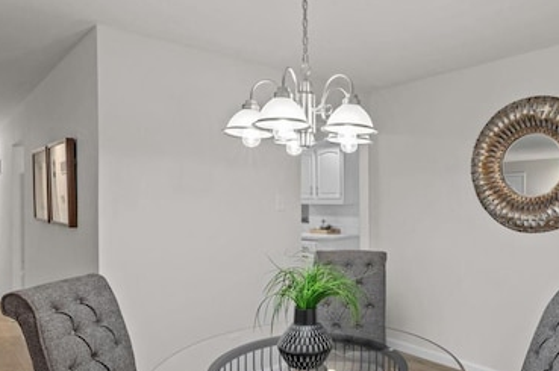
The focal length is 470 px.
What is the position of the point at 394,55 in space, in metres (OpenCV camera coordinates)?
(0.82, -0.92, 3.30)

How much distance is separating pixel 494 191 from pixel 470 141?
1.50 ft

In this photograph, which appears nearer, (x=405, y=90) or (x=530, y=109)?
(x=530, y=109)

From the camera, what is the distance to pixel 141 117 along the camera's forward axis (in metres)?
3.12

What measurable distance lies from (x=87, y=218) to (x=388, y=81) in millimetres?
2538

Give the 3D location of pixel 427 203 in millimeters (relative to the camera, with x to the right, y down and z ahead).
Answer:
(1251, 153, 3812)

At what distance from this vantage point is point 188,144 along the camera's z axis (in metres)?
3.30

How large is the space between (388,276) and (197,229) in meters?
1.83

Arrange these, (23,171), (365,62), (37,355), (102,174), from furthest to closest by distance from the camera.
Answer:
(23,171), (365,62), (102,174), (37,355)

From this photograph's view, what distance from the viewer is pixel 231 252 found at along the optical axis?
346 cm

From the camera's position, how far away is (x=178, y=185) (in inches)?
128

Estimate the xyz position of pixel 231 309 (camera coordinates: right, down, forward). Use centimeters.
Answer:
(-33, 89, 343)

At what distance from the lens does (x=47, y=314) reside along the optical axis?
173 cm

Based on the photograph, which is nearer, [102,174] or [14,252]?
[102,174]

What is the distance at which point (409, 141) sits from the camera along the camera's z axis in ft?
13.1

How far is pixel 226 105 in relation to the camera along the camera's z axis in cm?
349

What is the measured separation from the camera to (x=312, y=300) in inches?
69.4

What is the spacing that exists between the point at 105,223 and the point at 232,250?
88cm

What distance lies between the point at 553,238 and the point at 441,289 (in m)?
1.05

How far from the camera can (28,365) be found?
13.7ft

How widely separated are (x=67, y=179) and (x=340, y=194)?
149 inches

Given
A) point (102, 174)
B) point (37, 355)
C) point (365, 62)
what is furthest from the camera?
point (365, 62)
